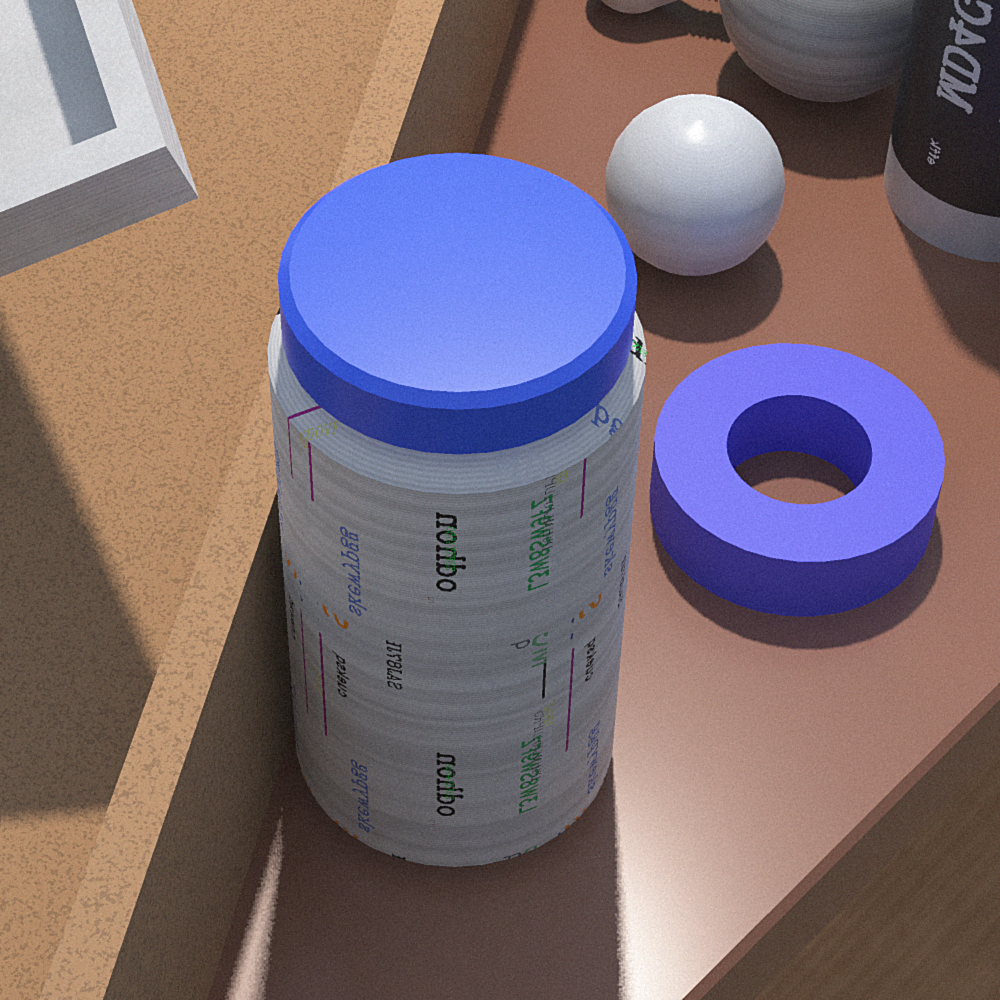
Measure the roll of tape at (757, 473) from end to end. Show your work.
Actual size ≈ 6.2 cm
Opposite edges: (653, 458), (937, 501)
Size in the image = sqrt((937 - 653)^2 + (501 - 458)^2) = 287 px
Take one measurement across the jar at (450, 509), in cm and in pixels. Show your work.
Actual size ≈ 6.4 cm
Opposite edges: (280, 522), (634, 496)
Size in the image = sqrt((634 - 280)^2 + (522 - 496)^2) = 355 px
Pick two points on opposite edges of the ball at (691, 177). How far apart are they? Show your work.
Actual size ≈ 4.2 cm
Opposite edges: (649, 107), (742, 261)
Size in the image = sqrt((742 - 649)^2 + (261 - 107)^2) = 180 px
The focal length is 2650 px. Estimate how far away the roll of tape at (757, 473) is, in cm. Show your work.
Depth = focal length * actual size / size in the image = 2650 * 6.2 / 287 = 57.2 cm
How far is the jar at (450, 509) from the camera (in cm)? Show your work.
Depth = focal length * actual size / size in the image = 2650 * 6.4 / 355 = 47.8 cm
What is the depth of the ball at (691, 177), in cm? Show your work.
Depth = focal length * actual size / size in the image = 2650 * 4.2 / 180 = 61.8 cm
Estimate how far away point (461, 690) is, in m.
0.480
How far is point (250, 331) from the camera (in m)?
0.622
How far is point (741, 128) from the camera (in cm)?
61.5
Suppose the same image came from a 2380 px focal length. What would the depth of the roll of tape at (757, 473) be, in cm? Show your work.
Depth = focal length * actual size / size in the image = 2380 * 6.2 / 287 = 51.4 cm
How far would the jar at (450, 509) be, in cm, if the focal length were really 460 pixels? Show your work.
Depth = focal length * actual size / size in the image = 460 * 6.4 / 355 = 8.3 cm
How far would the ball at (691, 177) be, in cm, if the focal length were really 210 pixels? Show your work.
Depth = focal length * actual size / size in the image = 210 * 4.2 / 180 = 4.9 cm
